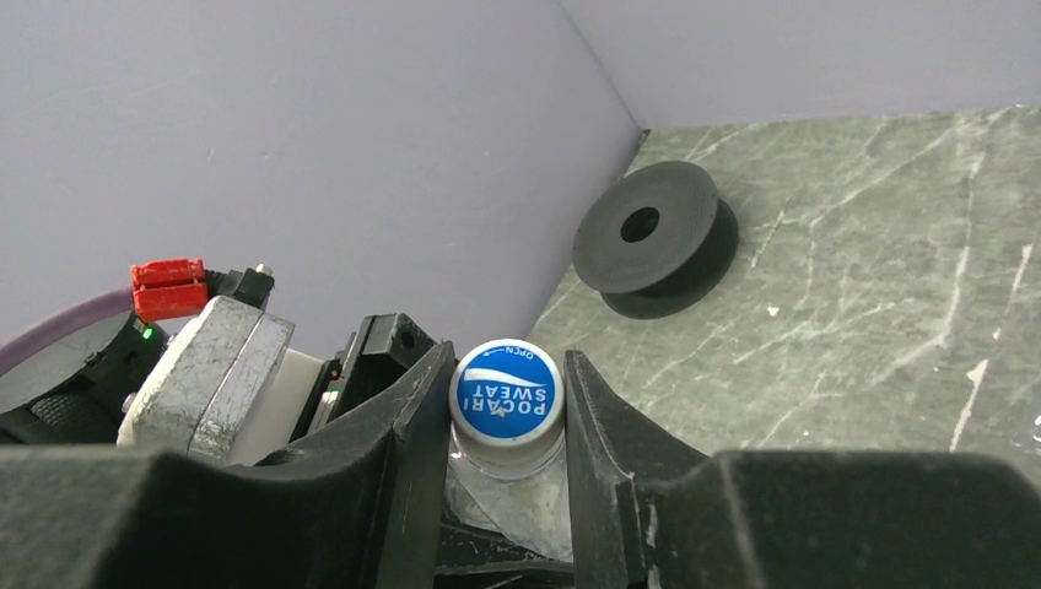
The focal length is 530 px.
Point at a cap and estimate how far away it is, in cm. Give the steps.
Position in the image: (507, 383)
Edges: (506, 339), (506, 477)
Apparent size = 477 - 339 = 138 px
True size ≈ 3.5 cm
Depth = focal length · true size / apparent size = 530 · 3.5 / 138 = 13.4 cm
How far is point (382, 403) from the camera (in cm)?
10.0
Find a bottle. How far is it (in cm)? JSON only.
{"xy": [507, 463], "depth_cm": 13.1}
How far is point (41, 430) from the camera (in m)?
0.17
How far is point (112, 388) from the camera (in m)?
0.18
